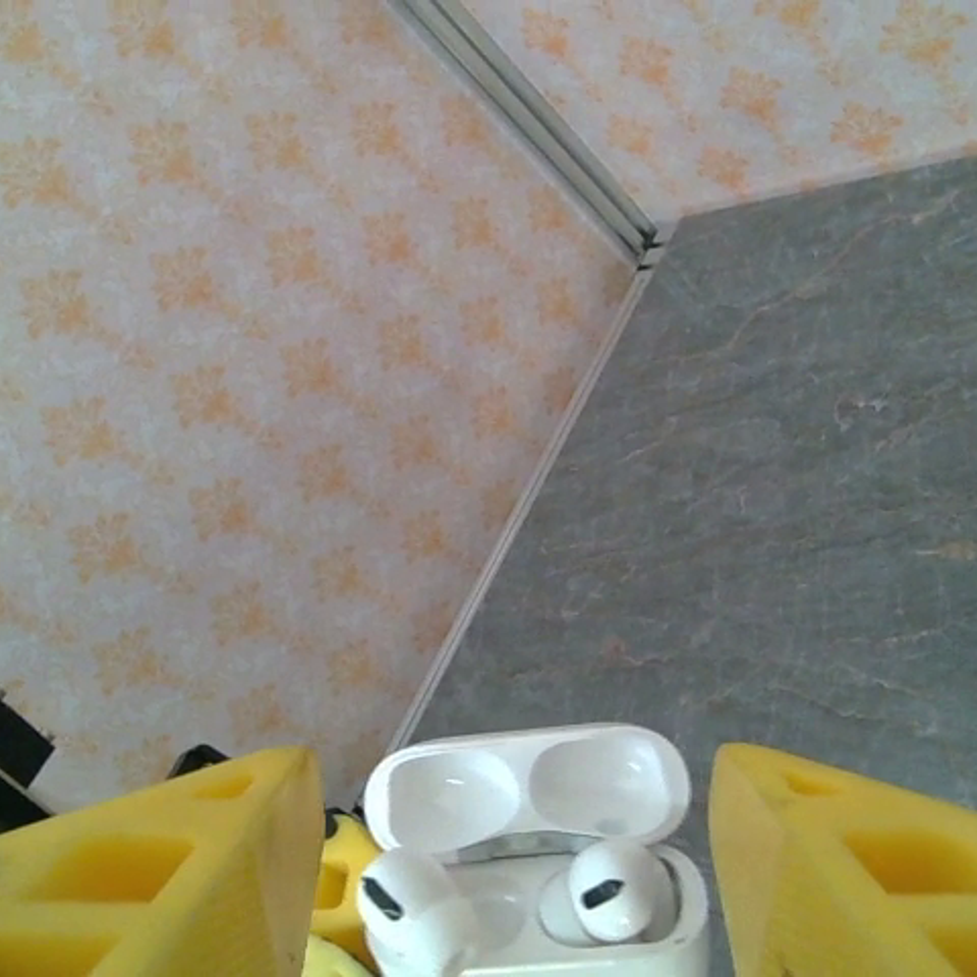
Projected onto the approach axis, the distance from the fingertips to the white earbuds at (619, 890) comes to 0.02 metres.
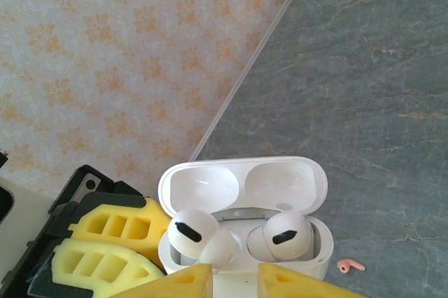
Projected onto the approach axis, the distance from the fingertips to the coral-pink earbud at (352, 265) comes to 0.21 metres.
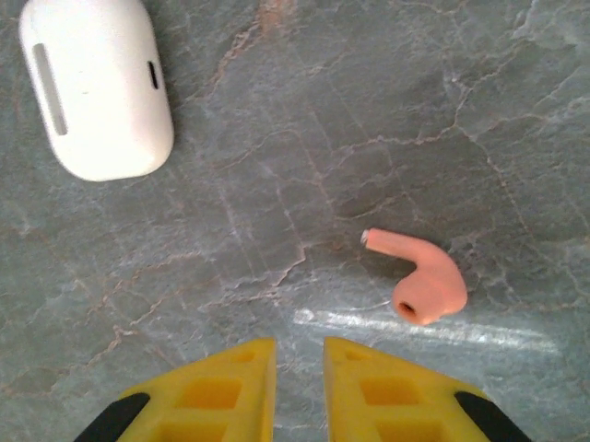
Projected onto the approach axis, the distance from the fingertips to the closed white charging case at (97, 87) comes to 0.04 metres.
